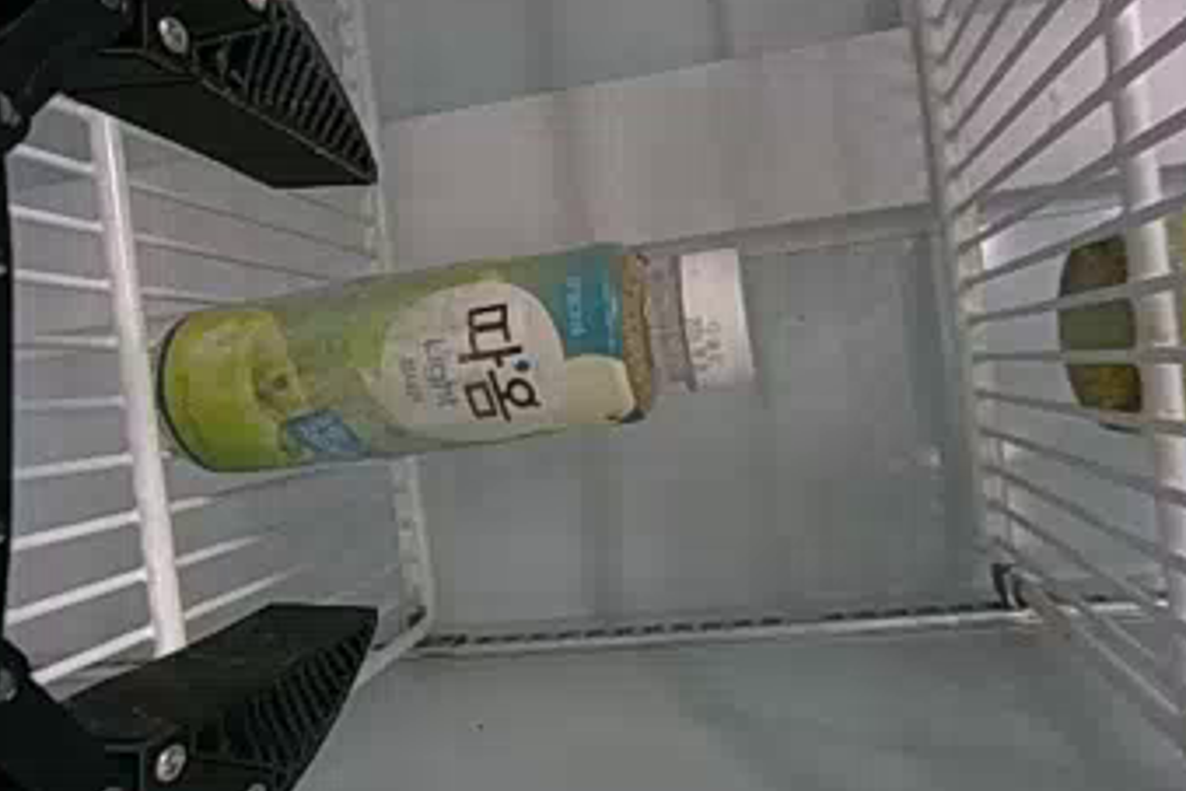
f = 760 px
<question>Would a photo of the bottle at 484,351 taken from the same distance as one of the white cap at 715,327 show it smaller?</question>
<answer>No</answer>
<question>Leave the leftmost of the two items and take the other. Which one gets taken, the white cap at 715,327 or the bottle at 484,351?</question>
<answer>The white cap</answer>
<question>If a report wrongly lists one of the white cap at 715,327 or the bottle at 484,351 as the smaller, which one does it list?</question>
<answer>The bottle</answer>
